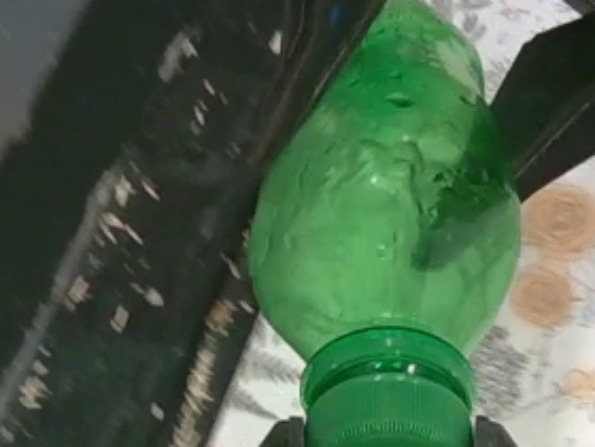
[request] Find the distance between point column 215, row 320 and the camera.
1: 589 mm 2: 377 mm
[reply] 2
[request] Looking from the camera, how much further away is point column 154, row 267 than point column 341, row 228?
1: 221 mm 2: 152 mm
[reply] 1
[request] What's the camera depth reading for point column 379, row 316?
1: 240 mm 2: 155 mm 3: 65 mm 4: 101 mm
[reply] 2
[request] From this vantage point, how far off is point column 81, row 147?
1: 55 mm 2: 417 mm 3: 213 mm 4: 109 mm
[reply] 2
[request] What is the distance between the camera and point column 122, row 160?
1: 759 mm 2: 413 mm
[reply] 2
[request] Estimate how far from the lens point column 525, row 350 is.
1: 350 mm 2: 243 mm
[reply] 1
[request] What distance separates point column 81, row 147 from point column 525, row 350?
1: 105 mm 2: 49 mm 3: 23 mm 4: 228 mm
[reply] 4
